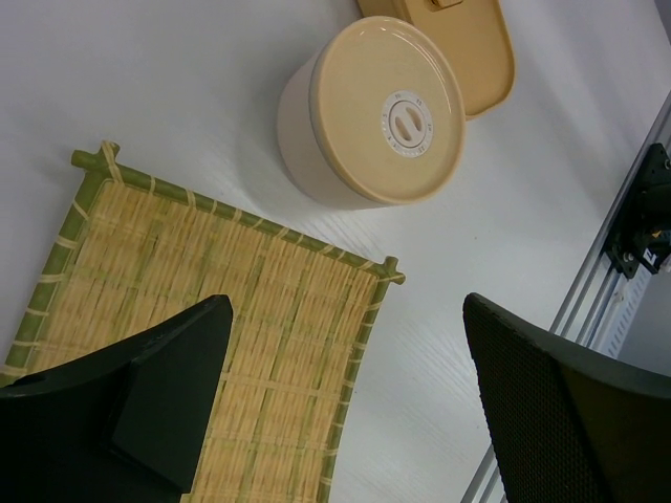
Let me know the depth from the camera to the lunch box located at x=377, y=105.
25.0 cm
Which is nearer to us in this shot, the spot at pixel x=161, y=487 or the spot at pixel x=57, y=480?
the spot at pixel x=57, y=480
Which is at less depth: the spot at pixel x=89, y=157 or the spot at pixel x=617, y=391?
the spot at pixel x=617, y=391
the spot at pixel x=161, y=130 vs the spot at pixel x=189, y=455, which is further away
the spot at pixel x=161, y=130
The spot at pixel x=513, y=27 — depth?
41.9 cm
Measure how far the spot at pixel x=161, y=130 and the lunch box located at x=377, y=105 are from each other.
13.3 cm
